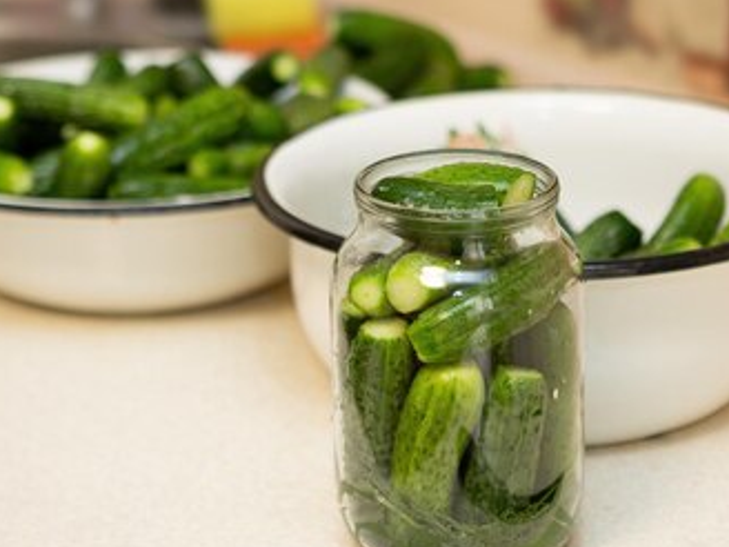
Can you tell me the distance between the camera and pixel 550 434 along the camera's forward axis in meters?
0.91

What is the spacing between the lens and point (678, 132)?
124 cm

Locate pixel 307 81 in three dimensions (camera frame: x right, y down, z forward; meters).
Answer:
(-0.04, -0.14, 1.39)

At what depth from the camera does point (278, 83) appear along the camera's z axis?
1413 mm

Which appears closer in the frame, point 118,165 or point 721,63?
point 118,165

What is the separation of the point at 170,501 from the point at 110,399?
0.15 m

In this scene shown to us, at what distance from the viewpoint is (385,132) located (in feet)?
4.06

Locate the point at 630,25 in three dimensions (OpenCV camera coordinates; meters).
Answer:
(0.24, -0.22, 1.70)

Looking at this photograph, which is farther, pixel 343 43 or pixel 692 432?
pixel 343 43

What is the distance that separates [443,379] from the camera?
88 centimetres

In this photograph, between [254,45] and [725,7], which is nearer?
[725,7]

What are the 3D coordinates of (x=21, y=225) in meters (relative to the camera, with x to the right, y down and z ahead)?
(-0.22, -0.03, 1.25)

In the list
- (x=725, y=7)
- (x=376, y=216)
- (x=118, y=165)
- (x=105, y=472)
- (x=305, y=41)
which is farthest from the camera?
(x=305, y=41)

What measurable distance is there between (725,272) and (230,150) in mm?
407

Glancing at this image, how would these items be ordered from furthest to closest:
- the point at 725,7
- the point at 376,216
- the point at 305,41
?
the point at 305,41
the point at 725,7
the point at 376,216

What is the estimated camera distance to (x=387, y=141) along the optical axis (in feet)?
4.06

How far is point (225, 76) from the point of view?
1488 millimetres

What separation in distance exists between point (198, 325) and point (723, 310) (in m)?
0.39

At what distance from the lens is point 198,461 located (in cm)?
109

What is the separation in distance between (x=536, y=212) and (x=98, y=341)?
45 cm

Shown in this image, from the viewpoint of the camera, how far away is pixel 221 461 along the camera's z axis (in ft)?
3.58

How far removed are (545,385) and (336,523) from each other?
0.56ft

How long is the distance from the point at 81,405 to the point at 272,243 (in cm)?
18
